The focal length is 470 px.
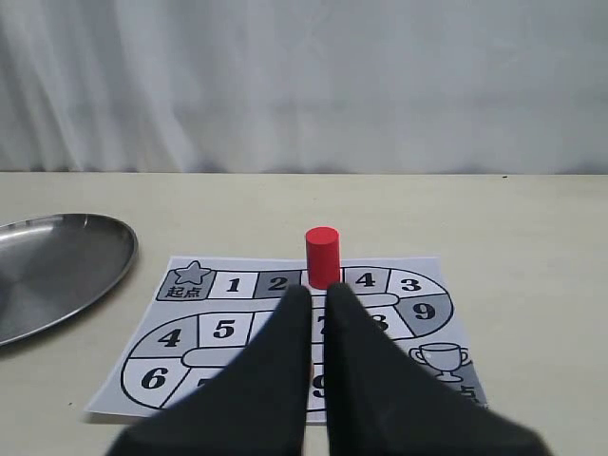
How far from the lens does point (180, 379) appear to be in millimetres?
379

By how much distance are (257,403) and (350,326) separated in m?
0.032

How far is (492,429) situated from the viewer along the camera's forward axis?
0.056 metres

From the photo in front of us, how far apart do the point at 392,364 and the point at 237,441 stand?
34mm

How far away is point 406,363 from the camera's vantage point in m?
0.079

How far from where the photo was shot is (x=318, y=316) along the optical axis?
1.420 feet

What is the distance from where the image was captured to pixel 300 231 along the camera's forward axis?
580mm

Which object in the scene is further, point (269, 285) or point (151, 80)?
point (151, 80)

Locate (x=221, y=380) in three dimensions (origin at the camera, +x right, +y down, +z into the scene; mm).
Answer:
(-12, 27, 72)

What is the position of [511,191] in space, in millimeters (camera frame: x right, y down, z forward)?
(284, -23, 641)

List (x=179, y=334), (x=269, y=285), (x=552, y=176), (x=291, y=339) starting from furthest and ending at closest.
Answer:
(x=552, y=176) > (x=269, y=285) > (x=179, y=334) > (x=291, y=339)

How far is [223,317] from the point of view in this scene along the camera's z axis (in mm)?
443

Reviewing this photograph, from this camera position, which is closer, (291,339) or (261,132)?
(291,339)

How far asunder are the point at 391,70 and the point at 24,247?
0.527 meters

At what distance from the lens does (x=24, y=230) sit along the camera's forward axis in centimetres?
61.4

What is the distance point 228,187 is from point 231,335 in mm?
334

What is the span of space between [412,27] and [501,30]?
0.109m

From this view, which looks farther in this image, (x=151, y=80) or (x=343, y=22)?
(x=151, y=80)

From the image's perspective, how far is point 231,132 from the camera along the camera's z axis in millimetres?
734

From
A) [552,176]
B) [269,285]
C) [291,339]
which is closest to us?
[291,339]

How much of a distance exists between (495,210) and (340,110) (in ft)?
0.838

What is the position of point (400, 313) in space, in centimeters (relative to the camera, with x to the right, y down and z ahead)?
(8.9, 9.6, 42.9)

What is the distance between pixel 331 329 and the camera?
9.7 centimetres
